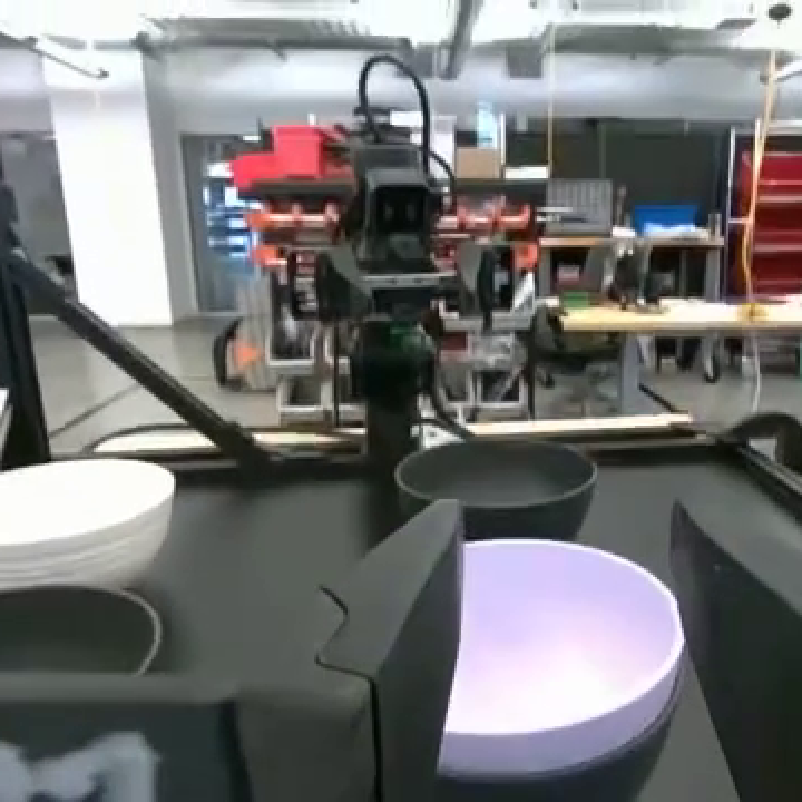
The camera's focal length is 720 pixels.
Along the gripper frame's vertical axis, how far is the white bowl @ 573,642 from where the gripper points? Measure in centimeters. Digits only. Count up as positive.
-18
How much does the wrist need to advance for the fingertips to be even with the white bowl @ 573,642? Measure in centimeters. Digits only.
19
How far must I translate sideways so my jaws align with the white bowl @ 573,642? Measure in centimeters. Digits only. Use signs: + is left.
-3
